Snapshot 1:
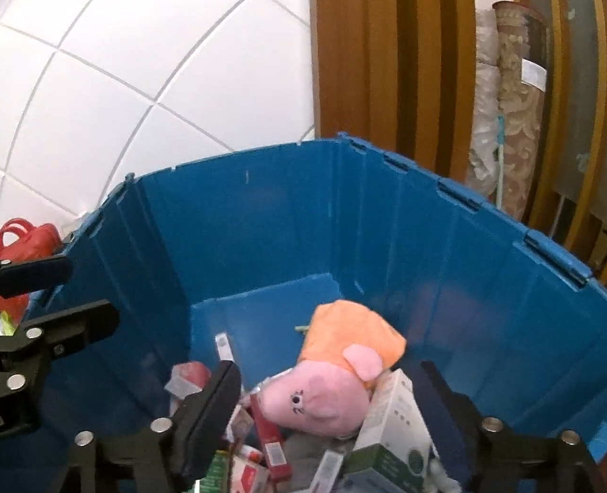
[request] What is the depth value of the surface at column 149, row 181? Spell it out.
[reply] Nineteen inches.
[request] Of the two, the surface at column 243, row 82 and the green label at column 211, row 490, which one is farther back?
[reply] The surface at column 243, row 82.
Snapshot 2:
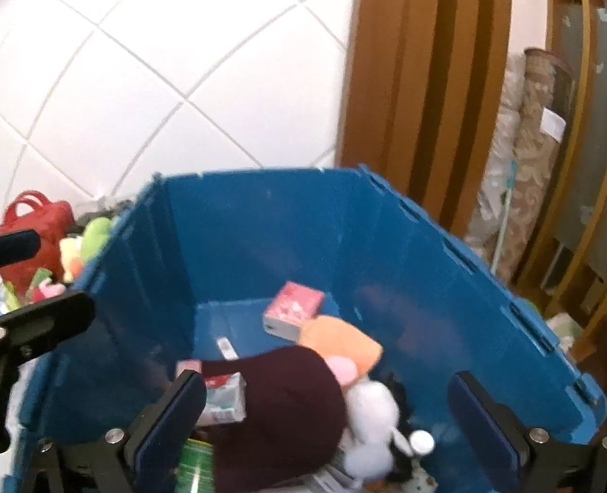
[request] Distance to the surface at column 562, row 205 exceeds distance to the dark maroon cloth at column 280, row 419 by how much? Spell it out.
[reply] Twenty-three inches.
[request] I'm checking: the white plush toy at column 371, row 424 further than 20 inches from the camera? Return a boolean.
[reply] False
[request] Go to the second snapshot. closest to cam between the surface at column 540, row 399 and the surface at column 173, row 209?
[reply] The surface at column 540, row 399.
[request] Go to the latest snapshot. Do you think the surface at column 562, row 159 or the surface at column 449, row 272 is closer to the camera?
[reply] The surface at column 449, row 272.
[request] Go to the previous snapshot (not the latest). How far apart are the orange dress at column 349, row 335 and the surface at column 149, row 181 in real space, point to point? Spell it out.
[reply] Seventeen inches.
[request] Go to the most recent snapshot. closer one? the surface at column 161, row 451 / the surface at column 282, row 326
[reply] The surface at column 161, row 451.
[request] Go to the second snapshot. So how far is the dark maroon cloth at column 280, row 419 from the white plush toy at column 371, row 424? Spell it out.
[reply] Four inches.
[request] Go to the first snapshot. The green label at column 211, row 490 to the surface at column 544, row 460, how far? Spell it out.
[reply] Ten inches.
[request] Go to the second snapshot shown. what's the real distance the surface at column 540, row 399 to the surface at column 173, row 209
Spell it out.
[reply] Twenty-four inches.
